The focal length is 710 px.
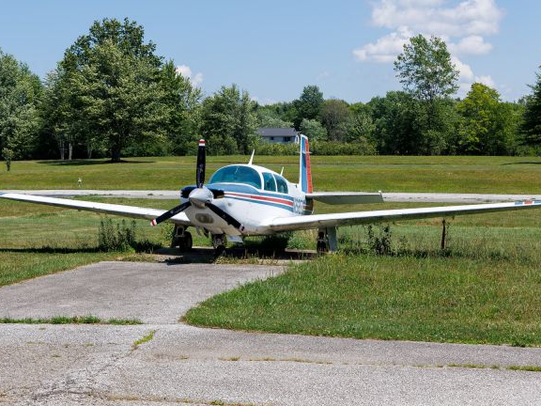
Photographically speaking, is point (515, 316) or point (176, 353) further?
point (515, 316)

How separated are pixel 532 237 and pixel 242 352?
1759 centimetres

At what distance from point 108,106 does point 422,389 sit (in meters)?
69.6

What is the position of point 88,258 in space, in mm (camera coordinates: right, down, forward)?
(-4611, 1418, 17939)

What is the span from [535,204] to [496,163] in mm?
56086

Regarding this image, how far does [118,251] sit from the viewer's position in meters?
19.8

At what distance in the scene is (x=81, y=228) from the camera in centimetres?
2731

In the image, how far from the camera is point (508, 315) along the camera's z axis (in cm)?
1103

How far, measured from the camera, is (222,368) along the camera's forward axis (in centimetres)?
782

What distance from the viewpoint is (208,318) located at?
10.6m

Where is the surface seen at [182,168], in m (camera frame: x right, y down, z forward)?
(-8.00, -3.12, 64.45)

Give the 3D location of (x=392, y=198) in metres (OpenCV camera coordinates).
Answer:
(7.09, -0.25, 41.33)

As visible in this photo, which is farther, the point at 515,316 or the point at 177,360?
the point at 515,316

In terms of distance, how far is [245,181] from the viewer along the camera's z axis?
59.7ft

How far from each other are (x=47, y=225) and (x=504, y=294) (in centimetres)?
2060

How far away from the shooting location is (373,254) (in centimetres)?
1810

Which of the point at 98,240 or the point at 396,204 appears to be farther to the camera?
the point at 396,204

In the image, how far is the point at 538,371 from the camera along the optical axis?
7687 millimetres

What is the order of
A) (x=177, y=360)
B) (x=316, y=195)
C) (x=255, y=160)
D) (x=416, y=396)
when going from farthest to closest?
(x=255, y=160), (x=316, y=195), (x=177, y=360), (x=416, y=396)

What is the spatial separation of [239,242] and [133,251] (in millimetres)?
3677

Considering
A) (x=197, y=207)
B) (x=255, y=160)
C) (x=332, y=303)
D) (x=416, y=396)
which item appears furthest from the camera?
(x=255, y=160)

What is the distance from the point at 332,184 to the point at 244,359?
154 ft

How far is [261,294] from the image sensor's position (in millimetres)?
12507
